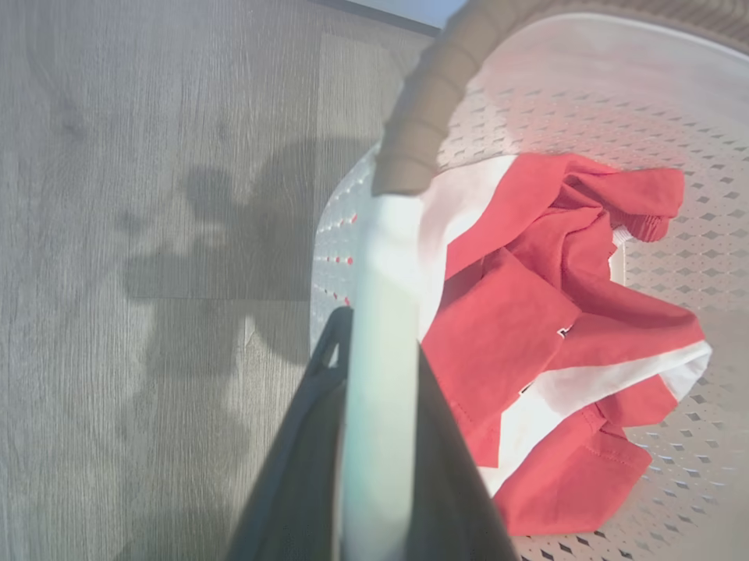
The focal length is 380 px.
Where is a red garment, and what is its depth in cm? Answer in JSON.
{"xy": [540, 326], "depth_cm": 17.1}
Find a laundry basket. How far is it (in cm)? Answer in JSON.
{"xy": [692, 86], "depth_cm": 14.2}
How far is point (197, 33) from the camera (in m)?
0.395
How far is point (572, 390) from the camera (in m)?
0.181
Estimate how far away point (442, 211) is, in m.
0.178
